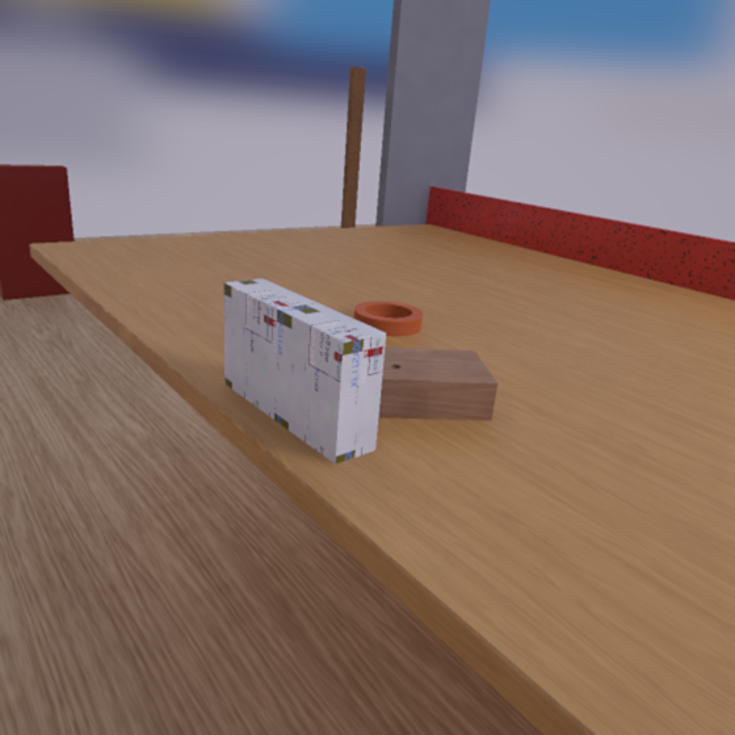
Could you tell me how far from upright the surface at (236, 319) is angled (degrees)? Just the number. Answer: 0
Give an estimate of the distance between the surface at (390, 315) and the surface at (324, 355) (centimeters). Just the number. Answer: 47.3
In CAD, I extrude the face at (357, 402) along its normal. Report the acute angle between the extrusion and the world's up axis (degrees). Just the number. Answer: 90
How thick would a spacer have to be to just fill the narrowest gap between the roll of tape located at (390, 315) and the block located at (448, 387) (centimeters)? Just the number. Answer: 17.5
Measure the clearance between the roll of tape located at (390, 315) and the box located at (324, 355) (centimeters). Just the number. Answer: 23.6
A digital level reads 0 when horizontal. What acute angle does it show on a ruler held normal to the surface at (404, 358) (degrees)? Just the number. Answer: 89
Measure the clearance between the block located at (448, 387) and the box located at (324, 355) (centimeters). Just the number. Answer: 2.5
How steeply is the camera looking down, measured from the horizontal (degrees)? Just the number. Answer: 22
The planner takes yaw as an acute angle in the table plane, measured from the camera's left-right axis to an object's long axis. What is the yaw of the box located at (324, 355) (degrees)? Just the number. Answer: 50
